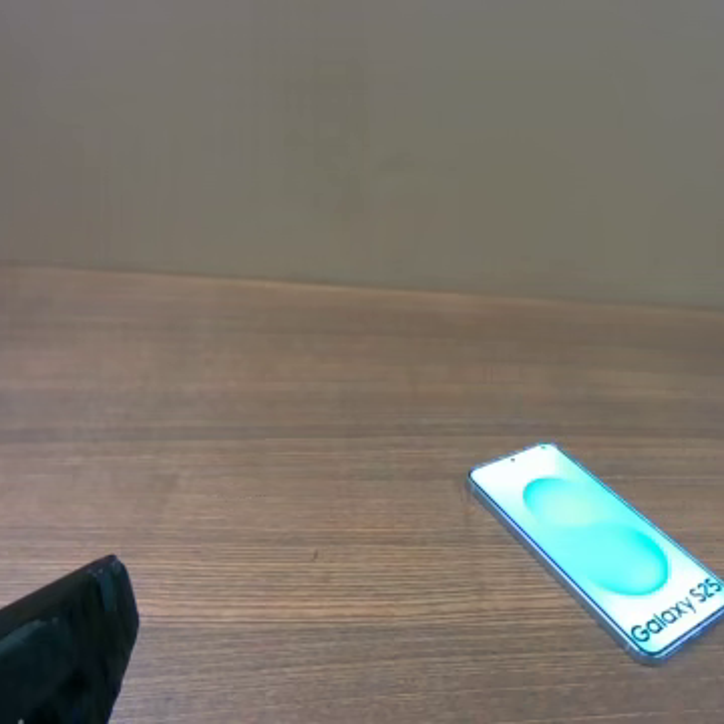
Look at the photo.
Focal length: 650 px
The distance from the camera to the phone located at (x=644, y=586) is thirteen inches.
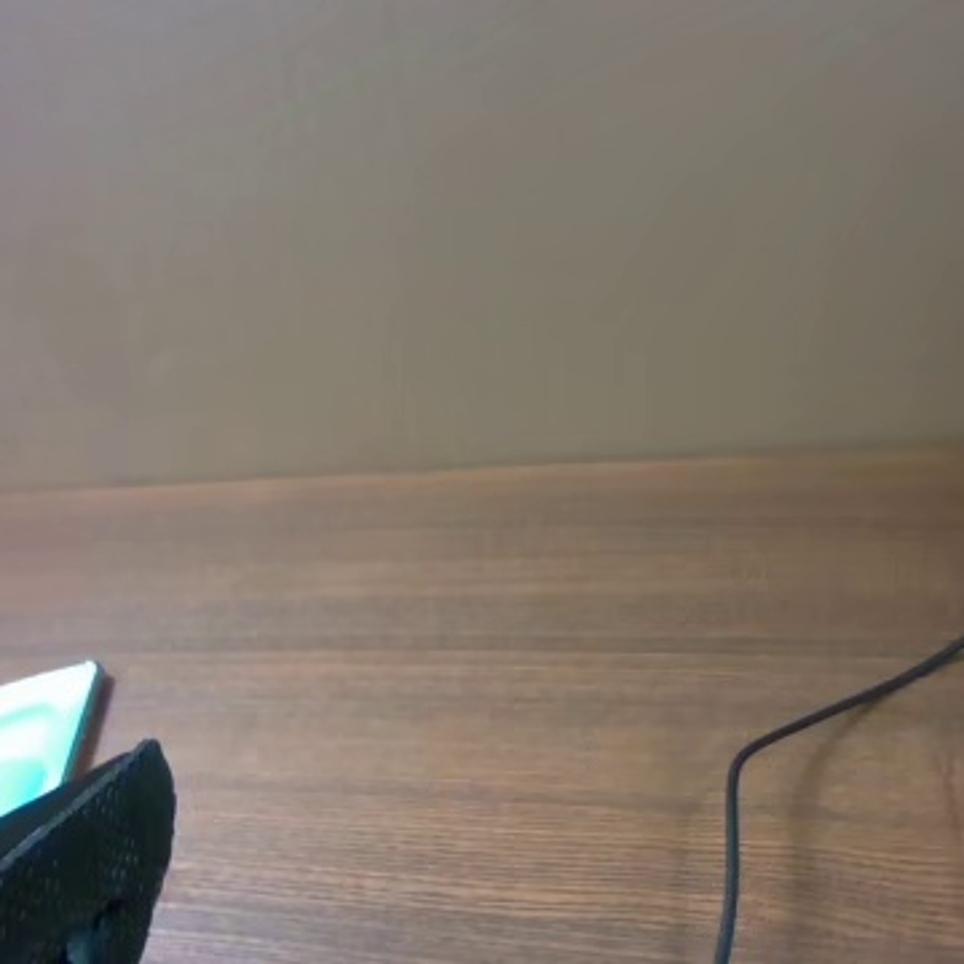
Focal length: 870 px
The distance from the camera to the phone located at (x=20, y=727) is sixteen inches.
